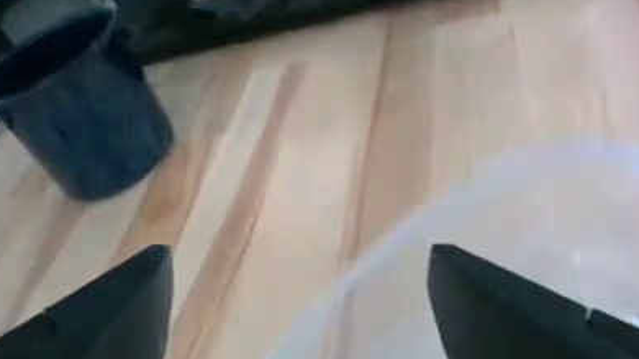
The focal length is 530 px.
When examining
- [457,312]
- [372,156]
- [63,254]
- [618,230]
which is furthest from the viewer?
[63,254]

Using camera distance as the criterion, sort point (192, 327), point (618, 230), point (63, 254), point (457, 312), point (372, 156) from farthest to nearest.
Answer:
1. point (63, 254)
2. point (372, 156)
3. point (192, 327)
4. point (618, 230)
5. point (457, 312)

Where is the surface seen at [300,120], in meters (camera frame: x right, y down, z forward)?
(-0.012, -0.036, 0.327)

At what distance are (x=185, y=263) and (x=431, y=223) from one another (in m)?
0.122

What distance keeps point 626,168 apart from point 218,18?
0.311m

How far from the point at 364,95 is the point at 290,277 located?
0.435 feet

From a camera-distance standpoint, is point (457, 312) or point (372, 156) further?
point (372, 156)

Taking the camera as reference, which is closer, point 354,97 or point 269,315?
point 269,315

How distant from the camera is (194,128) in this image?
360 millimetres

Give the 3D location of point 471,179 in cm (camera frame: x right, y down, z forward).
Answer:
(6.8, 0.0, 25.1)

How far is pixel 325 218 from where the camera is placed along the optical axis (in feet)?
0.855

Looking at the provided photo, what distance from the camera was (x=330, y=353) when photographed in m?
0.208

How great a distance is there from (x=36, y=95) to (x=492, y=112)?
24.0cm

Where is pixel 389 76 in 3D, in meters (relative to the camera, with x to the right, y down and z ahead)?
(0.041, -0.063, 0.331)

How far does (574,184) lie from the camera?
232 millimetres

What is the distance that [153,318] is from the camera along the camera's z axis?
0.284 ft

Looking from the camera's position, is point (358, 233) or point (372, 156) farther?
point (372, 156)

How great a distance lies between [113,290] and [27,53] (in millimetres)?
313

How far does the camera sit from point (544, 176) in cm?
24.0

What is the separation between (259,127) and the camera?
13.25 inches

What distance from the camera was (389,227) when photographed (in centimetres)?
24.6

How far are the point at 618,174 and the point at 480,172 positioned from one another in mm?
53

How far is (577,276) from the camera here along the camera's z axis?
0.662 ft
